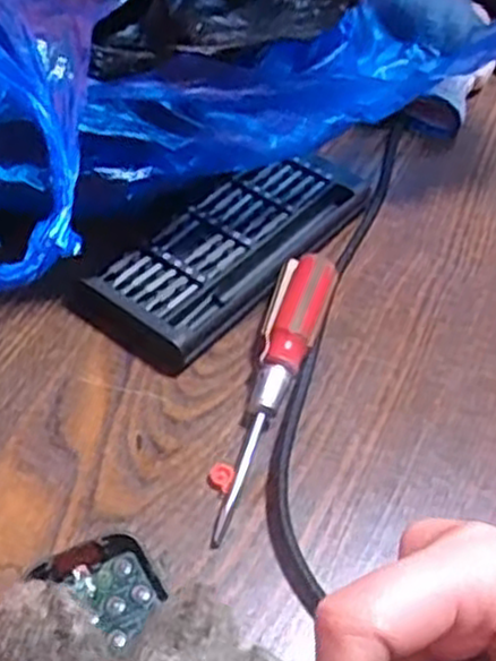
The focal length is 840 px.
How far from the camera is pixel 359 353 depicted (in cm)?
37.9

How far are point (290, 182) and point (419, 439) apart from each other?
0.155m

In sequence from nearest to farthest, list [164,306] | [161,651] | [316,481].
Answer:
[161,651], [316,481], [164,306]

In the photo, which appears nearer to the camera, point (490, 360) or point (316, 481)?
point (316, 481)

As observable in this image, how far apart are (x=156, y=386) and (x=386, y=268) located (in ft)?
0.448

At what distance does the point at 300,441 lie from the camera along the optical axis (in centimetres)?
34.3

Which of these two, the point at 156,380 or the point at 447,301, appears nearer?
the point at 156,380

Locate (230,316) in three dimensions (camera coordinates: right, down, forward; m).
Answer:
(-0.008, -0.006, 0.376)

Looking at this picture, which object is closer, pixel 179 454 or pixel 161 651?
pixel 161 651

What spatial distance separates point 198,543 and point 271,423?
0.199 feet

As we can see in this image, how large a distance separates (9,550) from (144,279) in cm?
13.7

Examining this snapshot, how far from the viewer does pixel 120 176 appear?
0.346 m

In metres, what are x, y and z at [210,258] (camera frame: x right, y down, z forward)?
(-0.018, -0.033, 0.390)

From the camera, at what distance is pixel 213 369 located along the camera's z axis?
36.3 cm

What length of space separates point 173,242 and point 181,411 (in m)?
0.090

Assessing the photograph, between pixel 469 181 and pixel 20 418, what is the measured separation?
0.917ft

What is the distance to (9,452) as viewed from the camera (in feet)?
1.058

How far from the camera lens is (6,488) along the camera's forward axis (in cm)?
31.1

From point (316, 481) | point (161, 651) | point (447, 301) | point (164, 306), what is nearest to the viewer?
point (161, 651)

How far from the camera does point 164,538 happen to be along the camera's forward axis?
0.305 metres

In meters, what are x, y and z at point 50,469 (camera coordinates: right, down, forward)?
(-0.077, 0.054, 0.320)

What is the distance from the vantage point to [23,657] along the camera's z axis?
0.135 m

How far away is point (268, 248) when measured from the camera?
402 millimetres
